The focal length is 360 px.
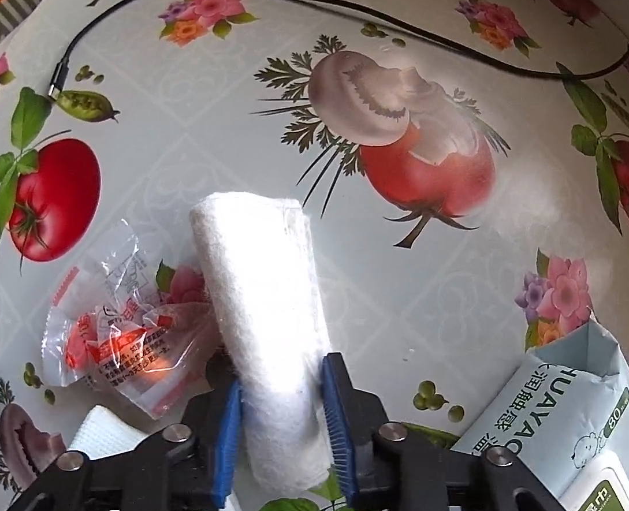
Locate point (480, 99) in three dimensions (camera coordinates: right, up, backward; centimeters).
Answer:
(8.8, 8.2, -15.9)

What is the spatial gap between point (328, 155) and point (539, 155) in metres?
0.11

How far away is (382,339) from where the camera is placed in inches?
5.34

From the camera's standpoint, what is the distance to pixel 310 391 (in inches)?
4.40

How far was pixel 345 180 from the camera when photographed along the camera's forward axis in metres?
0.15

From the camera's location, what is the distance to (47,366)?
0.366ft

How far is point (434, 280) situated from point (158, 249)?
0.381 ft

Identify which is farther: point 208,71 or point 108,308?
point 208,71

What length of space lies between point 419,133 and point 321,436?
5.26 inches

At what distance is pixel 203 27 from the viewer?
163 millimetres

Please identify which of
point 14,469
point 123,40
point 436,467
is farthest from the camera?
point 123,40

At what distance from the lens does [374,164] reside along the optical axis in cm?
14.9

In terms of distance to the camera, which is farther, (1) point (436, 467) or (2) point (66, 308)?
(2) point (66, 308)

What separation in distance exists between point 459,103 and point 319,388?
148mm

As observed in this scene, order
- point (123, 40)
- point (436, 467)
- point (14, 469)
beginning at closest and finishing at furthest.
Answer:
1. point (436, 467)
2. point (14, 469)
3. point (123, 40)

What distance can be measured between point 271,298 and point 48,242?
123 mm

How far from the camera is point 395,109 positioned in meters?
0.15

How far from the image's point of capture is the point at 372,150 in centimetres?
15.0

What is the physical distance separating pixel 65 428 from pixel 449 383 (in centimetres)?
17.7

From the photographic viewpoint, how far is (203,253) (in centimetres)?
10.9

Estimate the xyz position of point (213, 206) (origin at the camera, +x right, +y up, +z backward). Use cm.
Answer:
(-3.2, 1.6, -10.9)

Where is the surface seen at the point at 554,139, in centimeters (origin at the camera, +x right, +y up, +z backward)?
(13.5, 6.5, -15.7)
